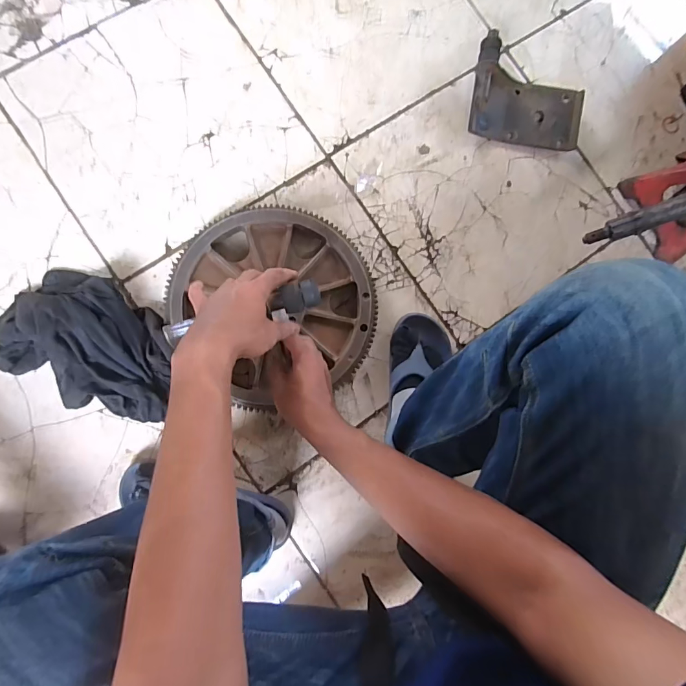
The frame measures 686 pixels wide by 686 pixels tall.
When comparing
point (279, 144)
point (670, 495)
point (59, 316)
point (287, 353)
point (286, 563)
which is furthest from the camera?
point (279, 144)

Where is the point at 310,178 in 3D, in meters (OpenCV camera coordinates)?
(-0.056, -0.281, 0.712)

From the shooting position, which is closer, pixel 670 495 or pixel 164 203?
pixel 670 495

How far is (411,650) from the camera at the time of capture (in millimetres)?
349

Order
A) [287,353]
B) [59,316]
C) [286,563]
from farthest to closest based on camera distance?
1. [286,563]
2. [59,316]
3. [287,353]

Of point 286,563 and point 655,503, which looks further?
point 286,563

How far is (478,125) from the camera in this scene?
72.2 cm

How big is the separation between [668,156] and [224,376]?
91.9cm

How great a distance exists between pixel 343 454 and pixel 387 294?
37.1cm

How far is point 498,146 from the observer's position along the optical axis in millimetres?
746

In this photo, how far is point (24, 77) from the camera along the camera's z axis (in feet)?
2.244

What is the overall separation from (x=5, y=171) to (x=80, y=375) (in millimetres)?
368

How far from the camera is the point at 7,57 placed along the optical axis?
2.247ft

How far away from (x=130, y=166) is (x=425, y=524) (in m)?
0.699

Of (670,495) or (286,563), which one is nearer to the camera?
(670,495)

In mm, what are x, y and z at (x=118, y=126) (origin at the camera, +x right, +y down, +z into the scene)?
(-373, -360, 690)

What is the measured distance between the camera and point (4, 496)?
613 mm

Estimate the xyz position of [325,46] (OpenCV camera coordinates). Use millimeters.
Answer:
(-30, -522, 732)

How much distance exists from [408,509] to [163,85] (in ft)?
2.502

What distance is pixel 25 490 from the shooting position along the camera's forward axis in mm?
620

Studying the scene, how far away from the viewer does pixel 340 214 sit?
708 millimetres

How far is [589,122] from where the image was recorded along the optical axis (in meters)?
0.764

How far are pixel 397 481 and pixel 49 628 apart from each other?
0.815ft
